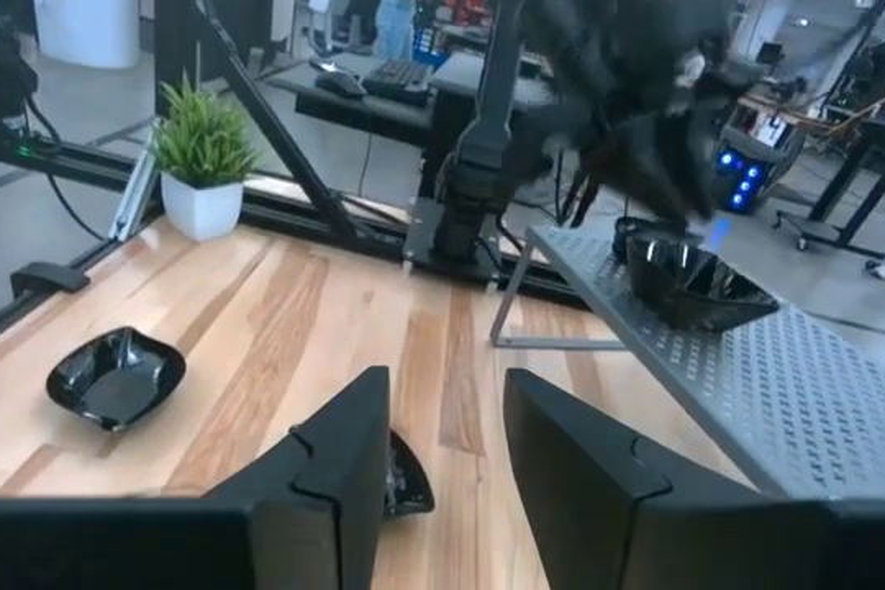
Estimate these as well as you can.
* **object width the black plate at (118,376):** 0.078 meters
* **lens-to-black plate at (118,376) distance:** 0.394 meters
